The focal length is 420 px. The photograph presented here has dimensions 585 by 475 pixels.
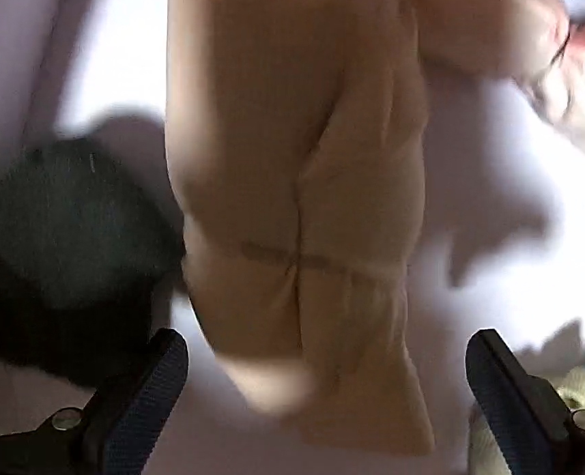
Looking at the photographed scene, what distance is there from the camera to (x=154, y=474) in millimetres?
196

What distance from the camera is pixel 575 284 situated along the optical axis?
0.697ft

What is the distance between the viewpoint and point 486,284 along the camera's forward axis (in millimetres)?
203

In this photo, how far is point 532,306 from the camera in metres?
0.210

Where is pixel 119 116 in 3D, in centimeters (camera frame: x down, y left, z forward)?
(-5.2, 7.6, 16.8)

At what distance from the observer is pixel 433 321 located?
0.663ft

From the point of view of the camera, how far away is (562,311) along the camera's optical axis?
0.214 meters

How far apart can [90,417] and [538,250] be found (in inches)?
8.79

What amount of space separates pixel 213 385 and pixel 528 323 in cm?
17.5

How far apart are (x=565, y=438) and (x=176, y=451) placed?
7.54 inches

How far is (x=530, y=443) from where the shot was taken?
2.55 inches

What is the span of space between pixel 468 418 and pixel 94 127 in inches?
9.77

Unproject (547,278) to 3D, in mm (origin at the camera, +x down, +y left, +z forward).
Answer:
(25, -145, 209)

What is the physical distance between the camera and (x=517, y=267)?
20.5cm
